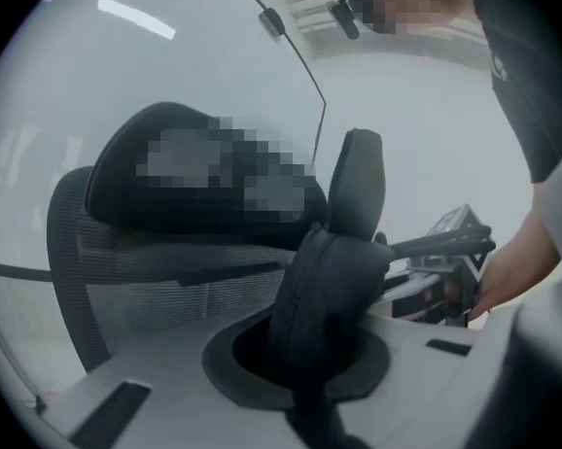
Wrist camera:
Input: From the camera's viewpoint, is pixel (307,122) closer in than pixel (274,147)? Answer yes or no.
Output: No
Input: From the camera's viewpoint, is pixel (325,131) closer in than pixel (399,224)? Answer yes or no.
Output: No
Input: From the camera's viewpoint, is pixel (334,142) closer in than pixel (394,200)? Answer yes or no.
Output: No
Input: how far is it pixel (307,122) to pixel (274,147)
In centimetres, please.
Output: 27
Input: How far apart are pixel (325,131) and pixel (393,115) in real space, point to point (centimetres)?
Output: 43
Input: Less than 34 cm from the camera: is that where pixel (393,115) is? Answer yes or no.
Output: No
